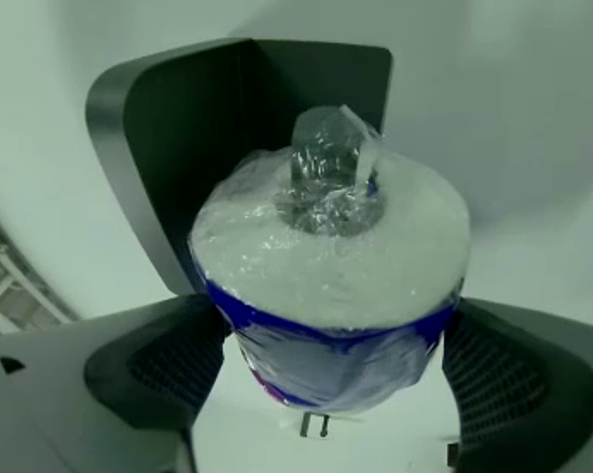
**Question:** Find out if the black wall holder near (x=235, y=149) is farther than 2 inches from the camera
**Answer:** yes

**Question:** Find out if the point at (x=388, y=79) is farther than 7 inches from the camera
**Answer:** no

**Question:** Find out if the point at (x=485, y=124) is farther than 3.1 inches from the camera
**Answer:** yes

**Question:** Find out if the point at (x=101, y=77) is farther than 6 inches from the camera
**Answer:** no

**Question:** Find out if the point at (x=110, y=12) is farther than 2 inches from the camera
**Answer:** yes

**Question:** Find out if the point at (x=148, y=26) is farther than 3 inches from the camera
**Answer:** yes

